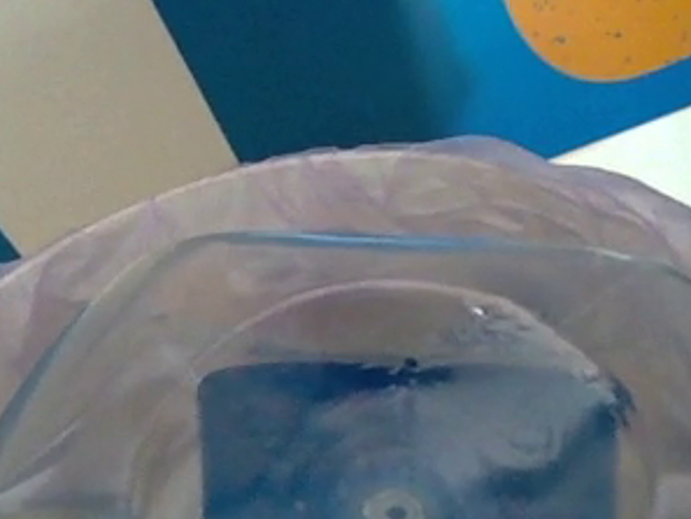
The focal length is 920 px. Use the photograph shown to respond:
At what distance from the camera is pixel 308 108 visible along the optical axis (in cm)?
43.9

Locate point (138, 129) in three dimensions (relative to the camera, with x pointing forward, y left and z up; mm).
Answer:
(431, 97, 61)

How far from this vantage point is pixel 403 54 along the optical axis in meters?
0.429

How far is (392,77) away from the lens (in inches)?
17.14

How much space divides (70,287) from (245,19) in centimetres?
17.7

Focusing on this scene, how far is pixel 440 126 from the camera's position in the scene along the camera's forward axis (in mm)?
459

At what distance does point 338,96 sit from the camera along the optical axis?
1.435 ft

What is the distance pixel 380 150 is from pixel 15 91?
0.729ft

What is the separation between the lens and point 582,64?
17.66 inches

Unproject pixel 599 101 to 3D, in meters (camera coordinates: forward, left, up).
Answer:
(0.465, -0.130, 0.081)

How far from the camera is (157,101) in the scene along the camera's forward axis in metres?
0.423

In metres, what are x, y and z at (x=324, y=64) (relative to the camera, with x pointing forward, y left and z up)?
(0.425, 0.010, 0.091)

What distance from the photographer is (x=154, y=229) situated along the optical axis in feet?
0.900

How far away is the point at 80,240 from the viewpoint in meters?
0.273
